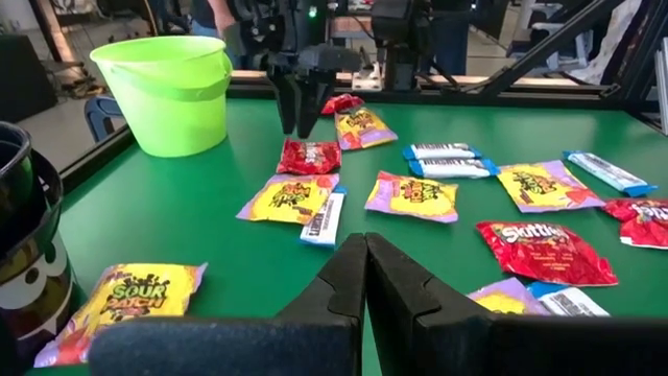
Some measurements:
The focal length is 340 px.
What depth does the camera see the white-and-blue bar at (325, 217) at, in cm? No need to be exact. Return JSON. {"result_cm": 30}
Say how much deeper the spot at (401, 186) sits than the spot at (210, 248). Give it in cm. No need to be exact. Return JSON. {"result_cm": 6}
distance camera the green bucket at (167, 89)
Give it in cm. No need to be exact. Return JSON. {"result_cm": 35}
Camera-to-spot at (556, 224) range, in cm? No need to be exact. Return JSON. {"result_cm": 30}
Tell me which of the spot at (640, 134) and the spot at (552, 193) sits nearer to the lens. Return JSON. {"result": "spot at (552, 193)"}
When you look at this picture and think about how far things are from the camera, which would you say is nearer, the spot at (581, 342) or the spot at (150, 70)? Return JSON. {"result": "spot at (581, 342)"}
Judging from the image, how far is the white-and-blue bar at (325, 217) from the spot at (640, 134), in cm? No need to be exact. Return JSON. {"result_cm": 47}
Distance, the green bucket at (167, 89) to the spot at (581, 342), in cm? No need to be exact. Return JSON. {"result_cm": 39}
